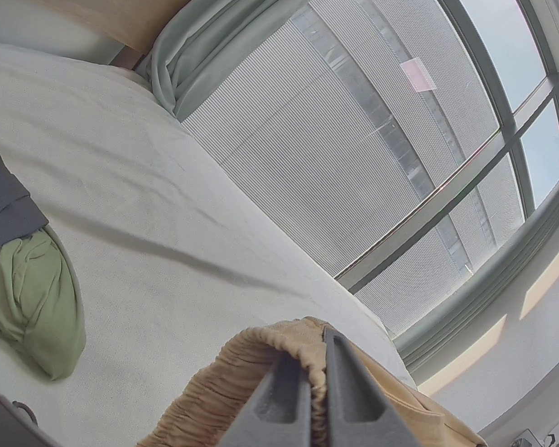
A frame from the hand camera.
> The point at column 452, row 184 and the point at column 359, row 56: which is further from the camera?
the point at column 452, row 184
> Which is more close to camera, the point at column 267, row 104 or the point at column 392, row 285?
the point at column 267, row 104
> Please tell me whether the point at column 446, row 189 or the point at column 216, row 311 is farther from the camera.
the point at column 446, row 189
